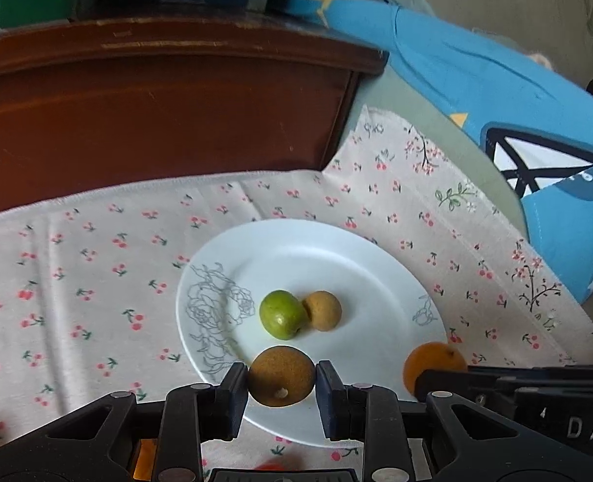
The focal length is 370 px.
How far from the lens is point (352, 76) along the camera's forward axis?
0.375 meters

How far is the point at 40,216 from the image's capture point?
26.6 centimetres

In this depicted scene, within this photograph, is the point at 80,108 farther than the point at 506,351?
No

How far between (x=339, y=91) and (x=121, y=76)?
22.9 cm

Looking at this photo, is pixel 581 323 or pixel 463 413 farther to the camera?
pixel 581 323

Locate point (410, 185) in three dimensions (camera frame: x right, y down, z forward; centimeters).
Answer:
(11.5, -5.8, 35.5)

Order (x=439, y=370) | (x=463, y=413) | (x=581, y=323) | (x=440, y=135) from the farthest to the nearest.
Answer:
(x=440, y=135), (x=581, y=323), (x=439, y=370), (x=463, y=413)

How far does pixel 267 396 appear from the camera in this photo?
132 mm

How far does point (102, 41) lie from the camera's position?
207 millimetres

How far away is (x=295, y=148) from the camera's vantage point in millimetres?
405

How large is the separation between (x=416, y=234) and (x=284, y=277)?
6.12 inches

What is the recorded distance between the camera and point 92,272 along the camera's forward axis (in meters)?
0.241

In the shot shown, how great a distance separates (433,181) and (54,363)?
34.7cm

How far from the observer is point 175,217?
0.312m

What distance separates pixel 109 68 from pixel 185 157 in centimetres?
12.2

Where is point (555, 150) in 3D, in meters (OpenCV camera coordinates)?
(0.207, -0.079, 0.234)

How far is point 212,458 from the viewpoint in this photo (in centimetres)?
16.9

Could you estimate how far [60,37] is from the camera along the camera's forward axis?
18.6 cm

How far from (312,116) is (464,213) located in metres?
0.190

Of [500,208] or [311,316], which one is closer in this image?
[311,316]

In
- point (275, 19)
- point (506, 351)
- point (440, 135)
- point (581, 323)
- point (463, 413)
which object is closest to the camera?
point (463, 413)

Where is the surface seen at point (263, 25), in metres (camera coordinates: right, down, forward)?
(-0.027, -0.188, 0.276)

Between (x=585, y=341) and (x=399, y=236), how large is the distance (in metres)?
0.217
